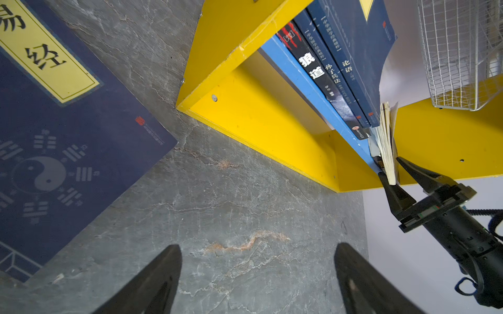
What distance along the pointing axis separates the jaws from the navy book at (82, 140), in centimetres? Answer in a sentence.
The forward distance from the fingertips along the approach axis to the navy book at (82, 140) is 7.1cm.

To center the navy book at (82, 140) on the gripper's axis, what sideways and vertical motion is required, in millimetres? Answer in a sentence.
Aligning the claw with the navy book at (82, 140) in the gripper's own frame takes 136mm left and 34mm up.

